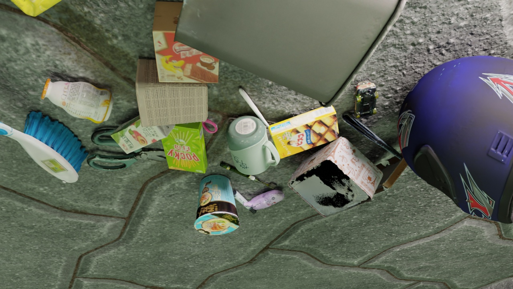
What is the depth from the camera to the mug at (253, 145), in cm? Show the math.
Edge pixels: (236, 118), (263, 172)
Actual size parallel to the image plane ~ 12.4 cm
Apparent size = sqrt((263 - 236)**2 + (172 - 118)**2) = 60 px
Focal length ~ 370 px
Distance from the camera = focal length * actual size / apparent size = 370 * 12.4 / 60 = 76.5 cm
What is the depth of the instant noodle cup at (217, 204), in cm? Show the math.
Edge pixels: (216, 174), (216, 235)
Actual size parallel to the image plane ~ 14.9 cm
Apparent size = 235 - 174 = 61 px
Distance from the camera = focal length * actual size / apparent size = 370 * 14.9 / 61 = 90.4 cm
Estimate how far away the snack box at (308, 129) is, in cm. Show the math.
Edge pixels: (273, 142), (337, 120)
Actual size parallel to the image plane ~ 14.3 cm
Apparent size = sqrt((337 - 273)**2 + (142 - 120)**2) = 68 px
Distance from the camera = focal length * actual size / apparent size = 370 * 14.3 / 68 = 77.8 cm
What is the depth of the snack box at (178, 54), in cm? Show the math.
Edge pixels: (181, 2), (181, 82)
Actual size parallel to the image plane ~ 12.1 cm
Apparent size = 82 - 2 = 80 px
Distance from the camera = focal length * actual size / apparent size = 370 * 12.1 / 80 = 56.0 cm
